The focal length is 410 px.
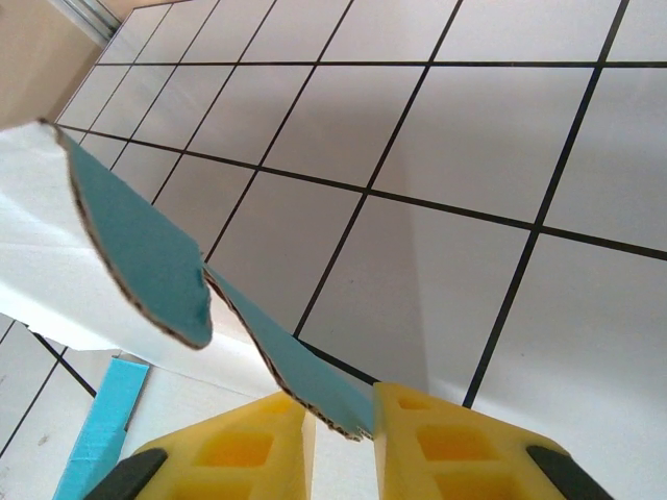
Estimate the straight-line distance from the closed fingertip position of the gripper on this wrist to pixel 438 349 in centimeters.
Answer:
11.5

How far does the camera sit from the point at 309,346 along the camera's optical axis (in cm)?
23.0

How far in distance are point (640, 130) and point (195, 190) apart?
29.6cm

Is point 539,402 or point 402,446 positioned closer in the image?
point 402,446

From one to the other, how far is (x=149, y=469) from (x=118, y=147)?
0.445m

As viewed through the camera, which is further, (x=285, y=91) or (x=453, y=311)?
(x=285, y=91)

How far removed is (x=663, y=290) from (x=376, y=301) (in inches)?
4.89

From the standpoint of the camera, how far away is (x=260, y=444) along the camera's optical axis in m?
0.069

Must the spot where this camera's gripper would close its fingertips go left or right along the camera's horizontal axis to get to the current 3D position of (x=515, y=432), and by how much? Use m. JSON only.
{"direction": "right", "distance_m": 0.028}

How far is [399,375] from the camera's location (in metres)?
0.200

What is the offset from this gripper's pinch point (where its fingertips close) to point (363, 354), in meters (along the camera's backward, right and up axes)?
(-0.120, 0.013, -0.017)

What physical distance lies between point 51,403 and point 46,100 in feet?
1.647

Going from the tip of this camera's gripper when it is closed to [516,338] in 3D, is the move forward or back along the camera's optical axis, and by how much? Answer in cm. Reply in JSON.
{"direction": "forward", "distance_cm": 9.0}

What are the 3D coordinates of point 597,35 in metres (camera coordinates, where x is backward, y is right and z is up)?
(-0.223, 0.145, 0.120)

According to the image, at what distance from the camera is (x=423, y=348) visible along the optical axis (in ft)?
0.655

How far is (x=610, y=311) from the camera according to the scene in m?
0.170

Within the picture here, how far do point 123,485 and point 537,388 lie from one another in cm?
16.5

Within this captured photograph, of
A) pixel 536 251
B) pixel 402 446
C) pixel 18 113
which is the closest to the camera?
pixel 402 446

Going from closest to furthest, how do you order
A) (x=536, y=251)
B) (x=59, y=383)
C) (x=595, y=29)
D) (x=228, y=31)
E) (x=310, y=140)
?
(x=536, y=251) < (x=595, y=29) < (x=310, y=140) < (x=59, y=383) < (x=228, y=31)

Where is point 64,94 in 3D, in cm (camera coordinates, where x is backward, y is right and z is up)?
(-62.3, -41.2, 24.5)

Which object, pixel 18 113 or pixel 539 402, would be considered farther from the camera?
pixel 18 113

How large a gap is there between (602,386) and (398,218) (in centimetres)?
12.6

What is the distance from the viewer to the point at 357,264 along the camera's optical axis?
0.237m

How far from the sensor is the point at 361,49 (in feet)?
1.021

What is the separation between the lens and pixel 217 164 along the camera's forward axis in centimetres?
33.8

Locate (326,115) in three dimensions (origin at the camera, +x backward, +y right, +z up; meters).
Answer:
(-0.300, -0.005, 0.101)

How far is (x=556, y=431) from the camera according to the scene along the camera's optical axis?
0.532 feet
